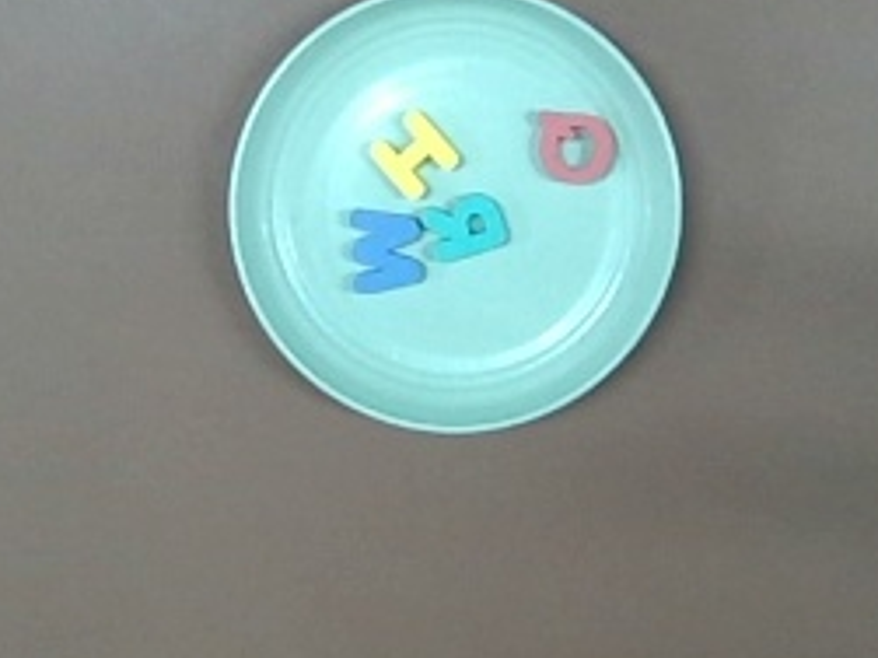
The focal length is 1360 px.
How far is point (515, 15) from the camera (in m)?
0.59
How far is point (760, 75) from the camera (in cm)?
61.2
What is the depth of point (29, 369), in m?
0.64
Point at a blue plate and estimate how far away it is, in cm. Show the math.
Position in the image: (452, 169)
Opposite edges: (229, 208), (680, 208)
Span in the image = 680 - 229 = 451 px
Actual span ~ 20.0 cm
Distance from the camera = focal length * actual span / span in the image = 1360 * 20.0 / 451 = 60.3 cm
